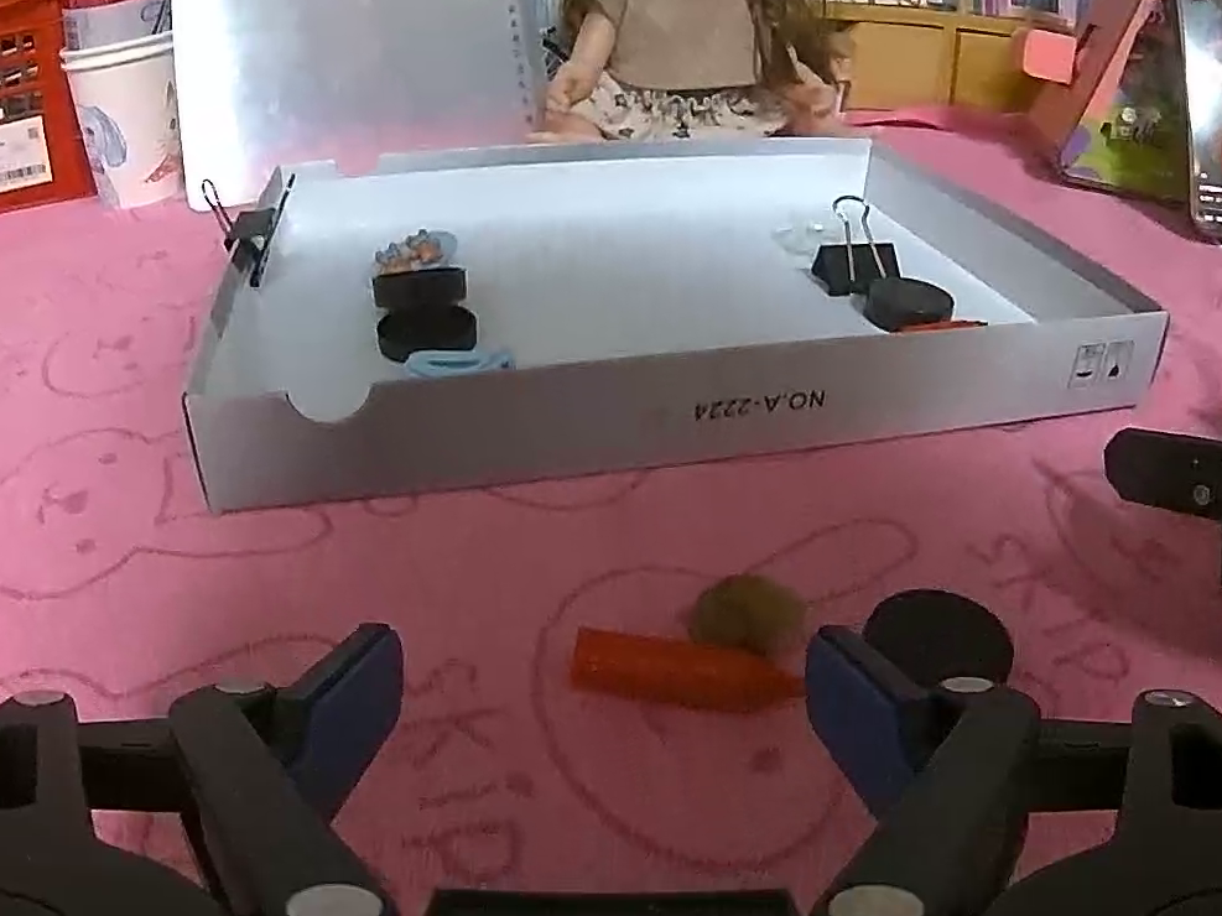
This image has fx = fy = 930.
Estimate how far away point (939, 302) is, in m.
0.33
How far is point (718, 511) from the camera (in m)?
0.24
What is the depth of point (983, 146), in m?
0.63
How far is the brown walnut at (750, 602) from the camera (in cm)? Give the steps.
Real span ≈ 1.7 cm
Opposite edges: (739, 650), (757, 574)
Span in pixels = √((757 − 739)² + (650 − 574)²) = 78 px
Depth = focal length × real span ÷ span in pixels = 930 × 1.7 ÷ 78 = 20.3 cm
